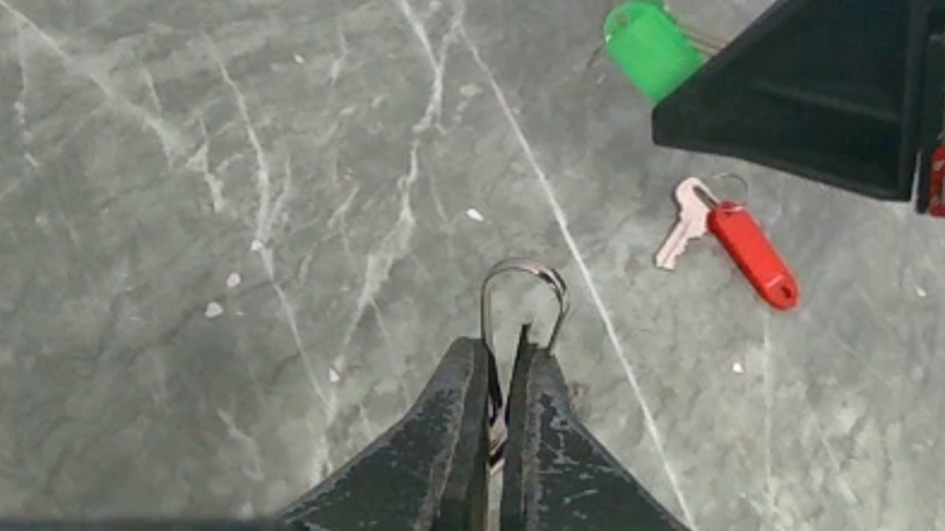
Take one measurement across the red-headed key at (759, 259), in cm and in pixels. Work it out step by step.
Actual size ≈ 4.9 cm
Opposite edges: (717, 205), (795, 306)
Size in pixels = √((795 − 717)² + (306 − 205)²) = 128 px
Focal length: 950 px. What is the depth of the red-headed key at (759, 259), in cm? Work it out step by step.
Distance from the camera = focal length × actual size ÷ size in pixels = 950 × 4.9 ÷ 128 = 36.4 cm
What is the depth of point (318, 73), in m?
0.302
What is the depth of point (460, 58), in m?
0.341
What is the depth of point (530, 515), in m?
0.082
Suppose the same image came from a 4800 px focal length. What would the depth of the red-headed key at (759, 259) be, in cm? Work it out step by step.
Distance from the camera = focal length × actual size ÷ size in pixels = 4800 × 4.9 ÷ 128 = 183.8 cm
